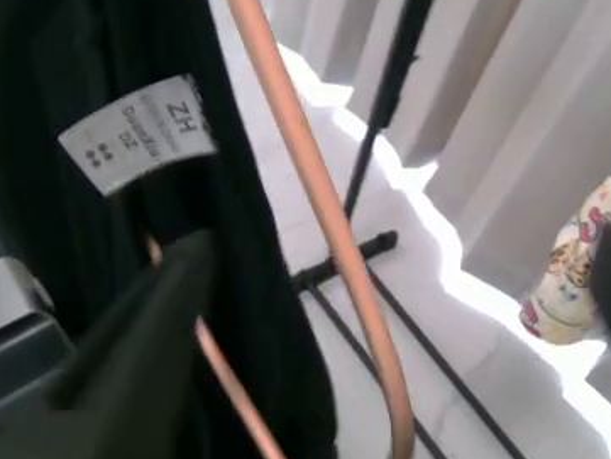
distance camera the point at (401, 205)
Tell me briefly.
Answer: Looks like 145.2 cm.
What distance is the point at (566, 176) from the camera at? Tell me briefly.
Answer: Close to 112.8 cm.
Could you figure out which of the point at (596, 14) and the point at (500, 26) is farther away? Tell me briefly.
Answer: The point at (500, 26) sits farther back.
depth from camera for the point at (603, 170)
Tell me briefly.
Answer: 105.0 cm from the camera.
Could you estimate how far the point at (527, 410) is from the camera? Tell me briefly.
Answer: It's roughly 115.3 cm from the lens.
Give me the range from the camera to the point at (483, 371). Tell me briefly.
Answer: Roughly 120.0 cm.
